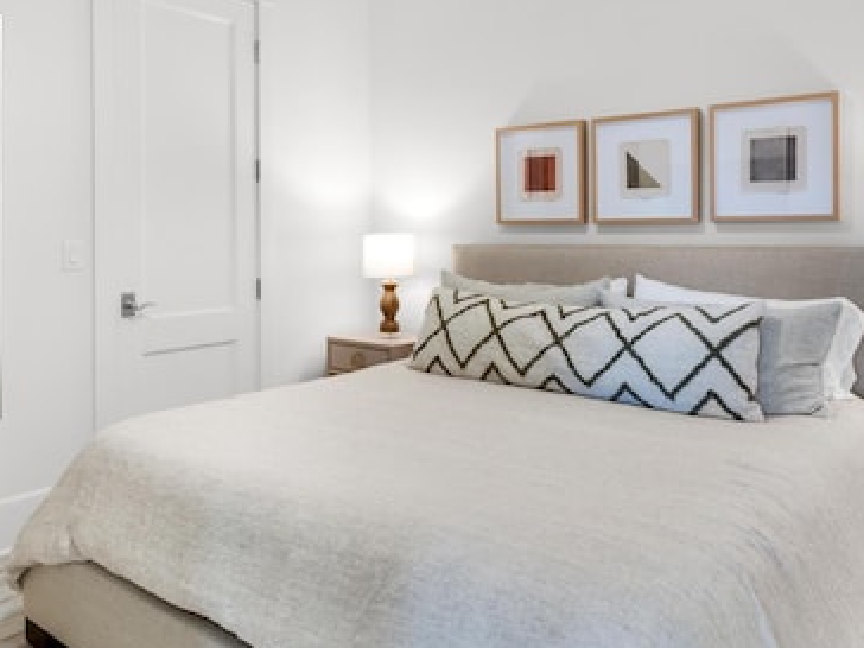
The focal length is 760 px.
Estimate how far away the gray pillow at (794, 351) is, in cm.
231.4
